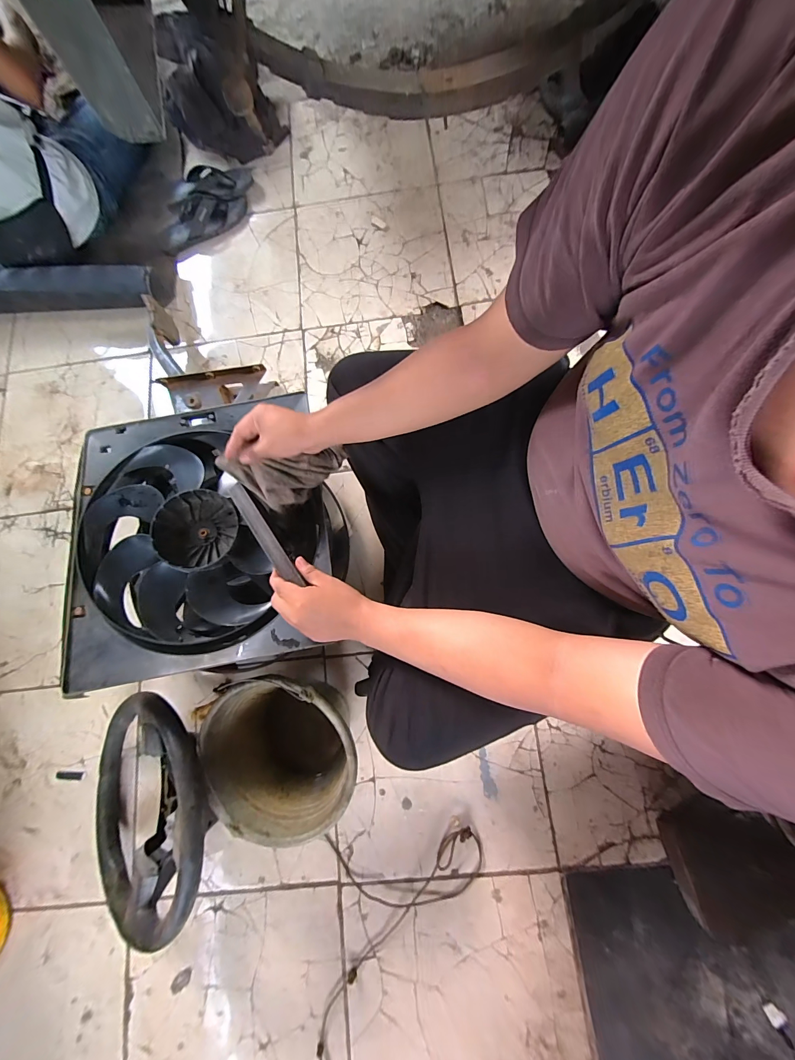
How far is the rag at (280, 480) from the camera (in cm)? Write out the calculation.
Opposite edges: (215, 464), (344, 459)
Physical size ≈ 20.7 cm
Size in pixels = √((344 - 215)² + (464 - 459)²) = 129 px
Focal length ≈ 350 px
Distance from the camera = focal length · physical size / size in pixels = 350 · 20.7 / 129 = 56.2 cm
